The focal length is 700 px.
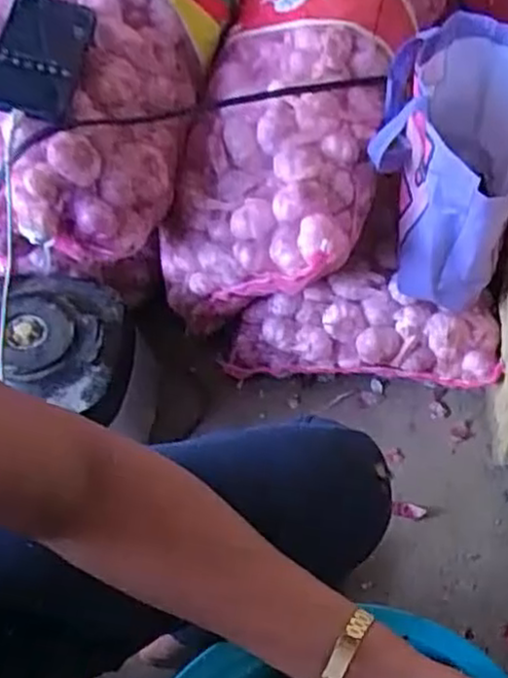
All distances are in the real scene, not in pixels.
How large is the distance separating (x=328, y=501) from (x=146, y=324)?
24.79 inches

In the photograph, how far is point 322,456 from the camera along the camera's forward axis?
1.511ft

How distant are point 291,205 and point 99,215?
0.20 metres

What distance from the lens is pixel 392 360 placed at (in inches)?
36.36

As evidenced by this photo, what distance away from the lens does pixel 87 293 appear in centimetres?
91.6

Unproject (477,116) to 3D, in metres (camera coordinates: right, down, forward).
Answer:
(0.276, -0.258, 0.893)

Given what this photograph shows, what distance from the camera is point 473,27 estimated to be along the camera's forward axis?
83.0cm

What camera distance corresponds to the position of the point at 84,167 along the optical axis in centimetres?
78.6

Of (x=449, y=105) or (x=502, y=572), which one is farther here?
(x=449, y=105)

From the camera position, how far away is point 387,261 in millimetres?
936

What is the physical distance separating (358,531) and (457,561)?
0.42m

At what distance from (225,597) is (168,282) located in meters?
0.65

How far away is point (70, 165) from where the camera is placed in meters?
0.79

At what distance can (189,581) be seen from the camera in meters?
0.38

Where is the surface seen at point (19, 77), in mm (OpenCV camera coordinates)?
(-217, -240, 824)

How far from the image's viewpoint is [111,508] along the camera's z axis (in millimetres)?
379

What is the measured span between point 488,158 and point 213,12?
366 millimetres

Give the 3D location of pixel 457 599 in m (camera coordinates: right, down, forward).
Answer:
(0.253, 0.325, 0.807)

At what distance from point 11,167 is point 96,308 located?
0.564ft
